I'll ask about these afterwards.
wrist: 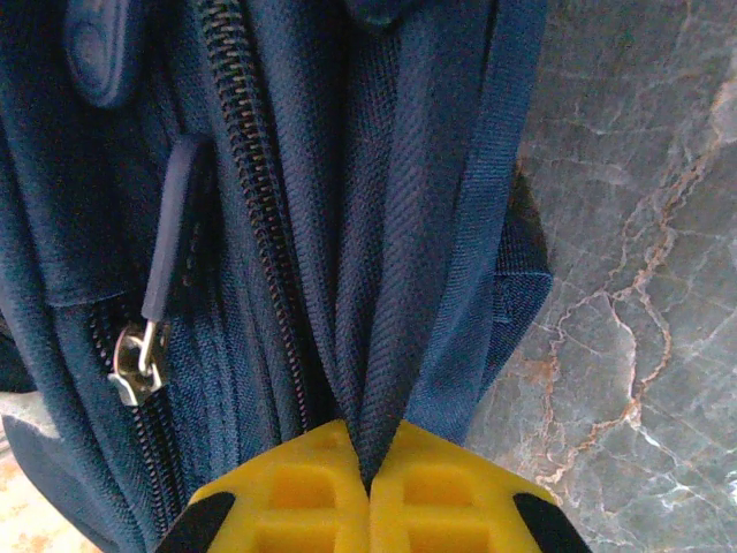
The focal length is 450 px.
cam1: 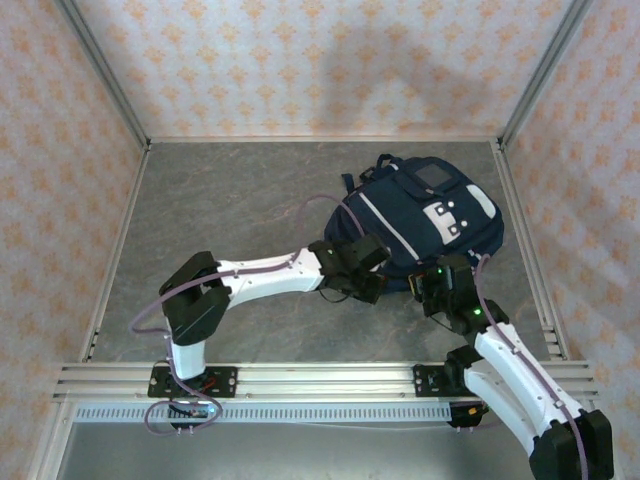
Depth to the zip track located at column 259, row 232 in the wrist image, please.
Approximately 0.078 m
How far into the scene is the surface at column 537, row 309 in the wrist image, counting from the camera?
Approximately 0.130 m
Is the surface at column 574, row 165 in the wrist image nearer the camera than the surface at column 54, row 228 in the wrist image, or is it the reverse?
The surface at column 54, row 228 in the wrist image
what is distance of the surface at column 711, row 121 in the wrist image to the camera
Approximately 0.090 m
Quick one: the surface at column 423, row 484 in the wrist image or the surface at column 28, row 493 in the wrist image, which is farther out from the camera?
The surface at column 28, row 493 in the wrist image
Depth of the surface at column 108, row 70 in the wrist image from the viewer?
Approximately 0.075 m
